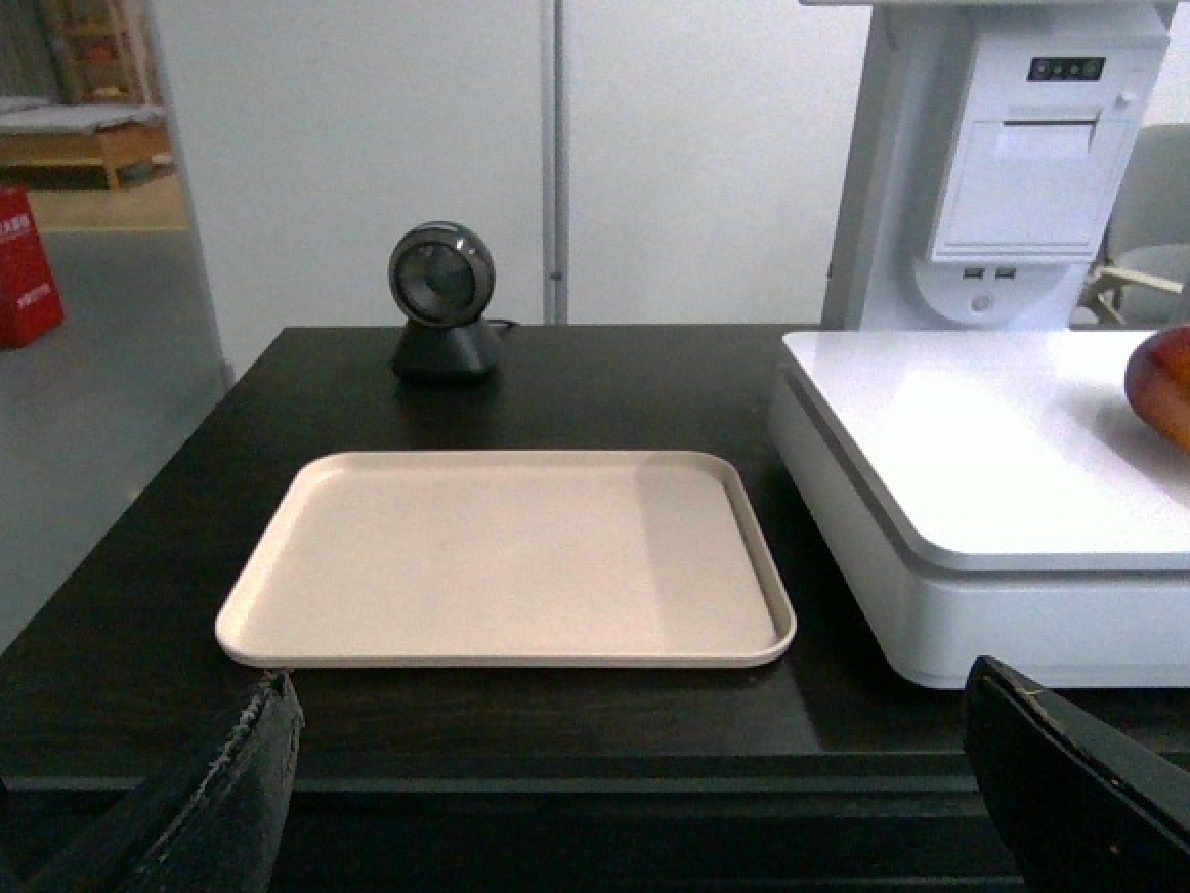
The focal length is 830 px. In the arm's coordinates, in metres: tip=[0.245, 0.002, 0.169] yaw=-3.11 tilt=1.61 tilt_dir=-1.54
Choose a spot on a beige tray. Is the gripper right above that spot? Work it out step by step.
Beige tray: pixel (437, 558)
Where the gripper would land: below the image
Offset right in the image ≈ -0.075 m
Offset up in the image ≈ 0.347 m
Image right, in the arm's axes = (cos(yaw), sin(yaw)) = (cos(-3.11), sin(-3.11)) = (-1.000, -0.032)
Image up, in the arm's axes = (-sin(yaw), cos(yaw)) = (0.032, -1.000)
Move = offset right × image right + offset up × image up = -0.075 × (-1.000, -0.032) + 0.347 × (0.032, -1.000) = (0.086, -0.345) m
Target = tip + move = (0.245, 0.002) + (0.086, -0.345) = (0.331, -0.343) m
Distance to move = √(0.086² + (-0.345)²) = 0.356 m
Lined up (within 0.02 m)? 0.356 ≥ 0.02, so no
